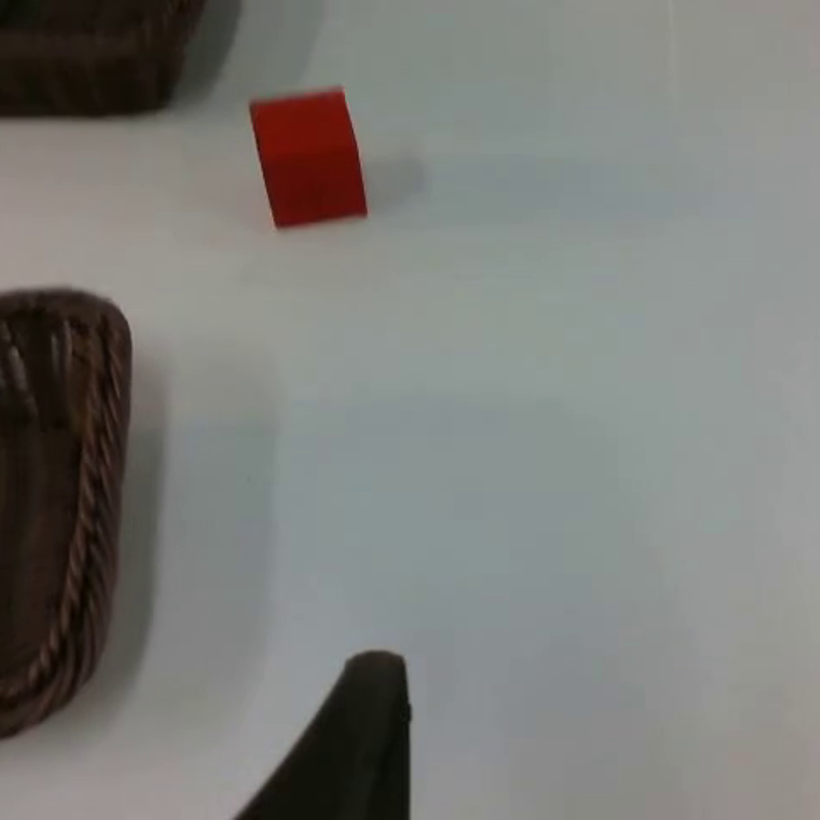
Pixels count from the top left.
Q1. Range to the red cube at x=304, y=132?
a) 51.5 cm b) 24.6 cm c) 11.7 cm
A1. a

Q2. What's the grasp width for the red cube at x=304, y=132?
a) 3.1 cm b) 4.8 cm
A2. b

